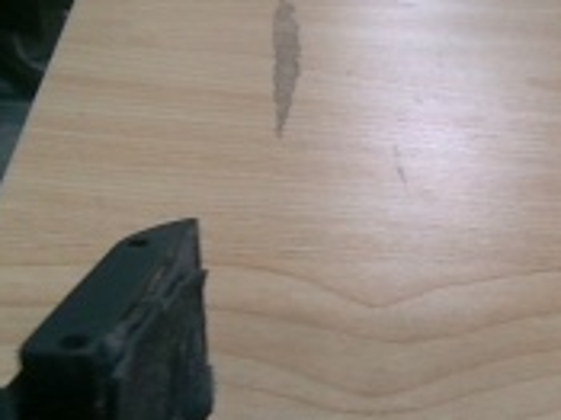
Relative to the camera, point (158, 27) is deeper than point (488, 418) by 10.9 cm.
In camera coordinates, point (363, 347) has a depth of 15.1 cm.
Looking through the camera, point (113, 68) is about 22.6 cm away.
